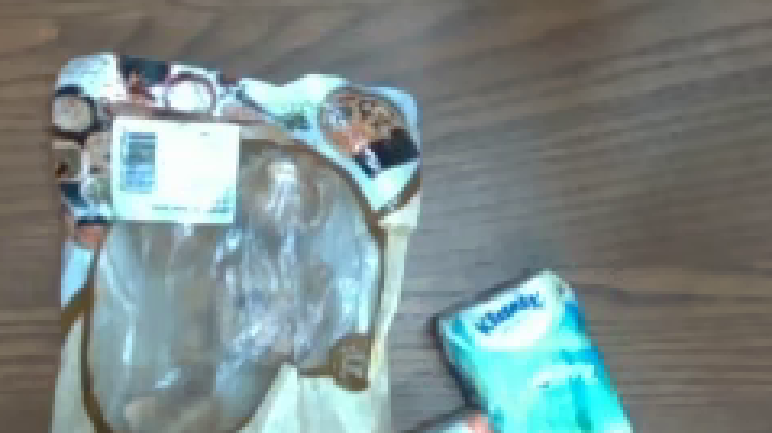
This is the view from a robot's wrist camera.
Is it false that the teal tissue pack sits right of the photo's centre? Format: JSON
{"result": "no"}
Drag the teal tissue pack horizontally toward the nearest side edge of the frame. Which of its sides is at the front, left or right? Format: JSON
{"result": "right"}
